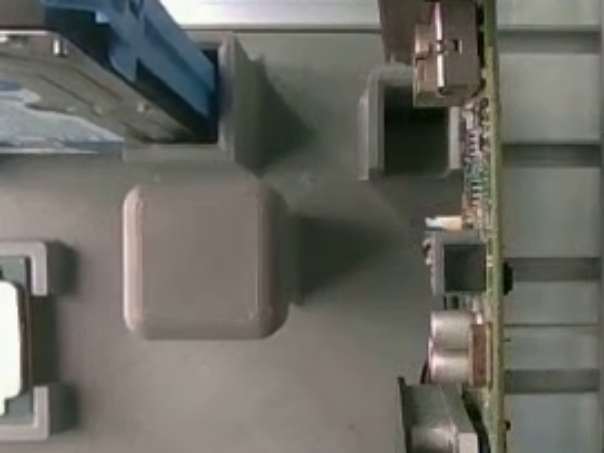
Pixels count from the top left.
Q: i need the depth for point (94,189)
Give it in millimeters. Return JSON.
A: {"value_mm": 309}
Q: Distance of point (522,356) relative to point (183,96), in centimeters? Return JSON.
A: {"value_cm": 14.8}
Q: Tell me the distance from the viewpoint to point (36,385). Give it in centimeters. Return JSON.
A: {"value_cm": 30.1}
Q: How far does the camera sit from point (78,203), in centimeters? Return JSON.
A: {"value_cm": 30.9}
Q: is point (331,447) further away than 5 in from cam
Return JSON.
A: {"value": true}
